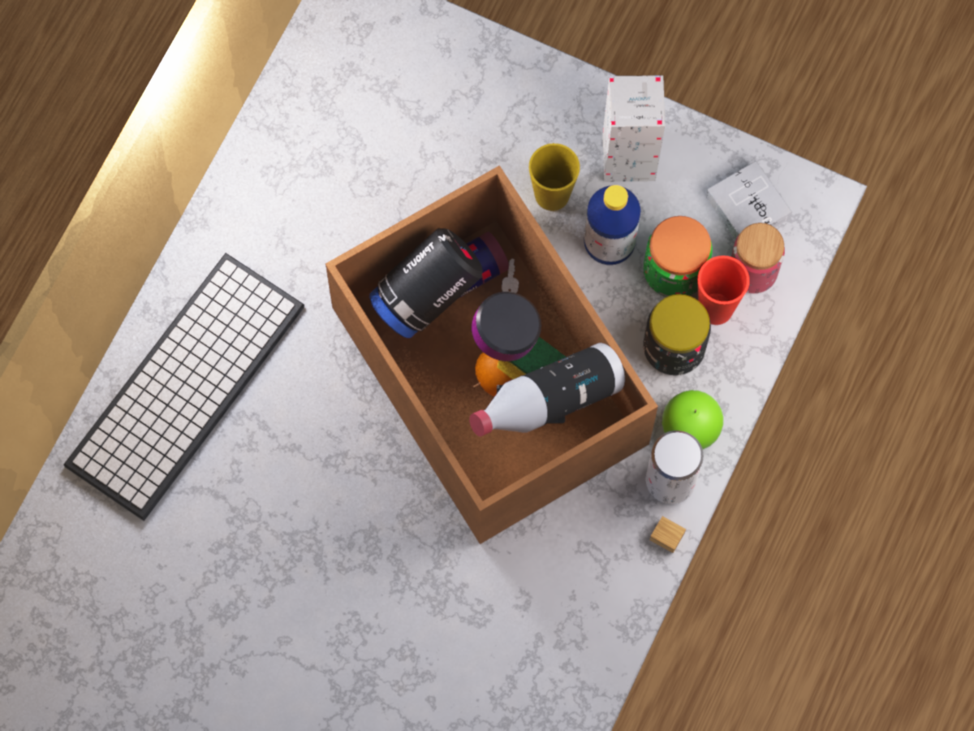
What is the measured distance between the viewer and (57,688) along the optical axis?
131.18 inches

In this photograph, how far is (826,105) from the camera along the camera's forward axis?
4.556 meters

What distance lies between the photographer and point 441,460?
330.9 centimetres

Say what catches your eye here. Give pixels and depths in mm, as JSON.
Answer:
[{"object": "can", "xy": [506, 326], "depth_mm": 3329}]

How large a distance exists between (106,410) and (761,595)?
131.6 centimetres

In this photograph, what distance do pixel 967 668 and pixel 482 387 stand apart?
123.3 cm

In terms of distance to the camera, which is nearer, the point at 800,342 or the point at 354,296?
the point at 354,296

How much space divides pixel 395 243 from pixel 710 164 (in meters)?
0.471

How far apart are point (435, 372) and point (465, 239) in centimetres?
19.2

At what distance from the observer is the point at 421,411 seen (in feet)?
10.729

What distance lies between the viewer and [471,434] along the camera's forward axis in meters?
3.436

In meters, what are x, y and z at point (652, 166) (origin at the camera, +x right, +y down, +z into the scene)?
(0.222, -0.266, 3.498)

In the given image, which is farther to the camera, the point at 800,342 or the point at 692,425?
the point at 800,342

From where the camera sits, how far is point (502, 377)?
339.3 centimetres

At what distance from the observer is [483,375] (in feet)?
11.163

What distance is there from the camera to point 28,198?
449.6 centimetres

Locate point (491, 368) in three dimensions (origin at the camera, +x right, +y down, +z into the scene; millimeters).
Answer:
(6, 4, 3395)
